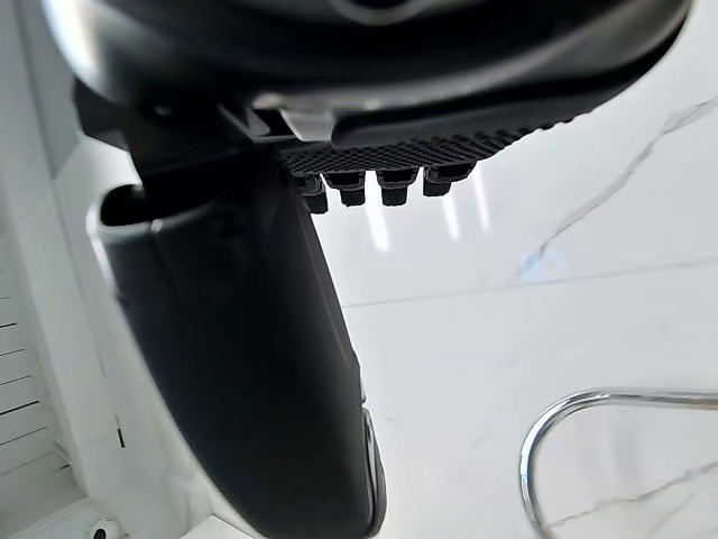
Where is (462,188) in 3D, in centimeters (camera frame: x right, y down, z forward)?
(15.7, -14.2, 54.8)

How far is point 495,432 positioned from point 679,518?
0.838 ft

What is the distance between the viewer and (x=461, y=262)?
0.571 meters

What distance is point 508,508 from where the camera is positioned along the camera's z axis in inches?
23.36

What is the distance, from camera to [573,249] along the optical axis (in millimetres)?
469

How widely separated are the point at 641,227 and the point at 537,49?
49.7cm

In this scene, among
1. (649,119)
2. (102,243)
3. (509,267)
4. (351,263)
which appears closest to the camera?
(102,243)

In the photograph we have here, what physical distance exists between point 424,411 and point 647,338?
1.275ft

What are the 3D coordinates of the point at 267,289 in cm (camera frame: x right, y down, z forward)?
(-1.6, 0.2, 5.4)

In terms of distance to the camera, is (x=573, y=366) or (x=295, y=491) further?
(x=573, y=366)

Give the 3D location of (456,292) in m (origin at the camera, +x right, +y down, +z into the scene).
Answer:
(0.156, 0.030, 0.585)

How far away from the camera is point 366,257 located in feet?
2.264

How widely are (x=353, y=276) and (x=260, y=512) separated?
25.67 inches

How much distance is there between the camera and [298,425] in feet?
0.206

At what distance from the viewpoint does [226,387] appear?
5.6 cm

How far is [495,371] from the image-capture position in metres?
0.566

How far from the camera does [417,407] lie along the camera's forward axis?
0.674 metres

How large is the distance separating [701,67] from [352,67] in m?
0.533

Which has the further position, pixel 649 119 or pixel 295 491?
pixel 649 119

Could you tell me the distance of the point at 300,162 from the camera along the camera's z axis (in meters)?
0.077

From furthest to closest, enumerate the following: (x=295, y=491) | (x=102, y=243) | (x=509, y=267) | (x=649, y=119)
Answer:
(x=509, y=267), (x=649, y=119), (x=295, y=491), (x=102, y=243)

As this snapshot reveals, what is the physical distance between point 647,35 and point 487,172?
20.32 inches

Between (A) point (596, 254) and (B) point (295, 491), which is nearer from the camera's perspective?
(B) point (295, 491)
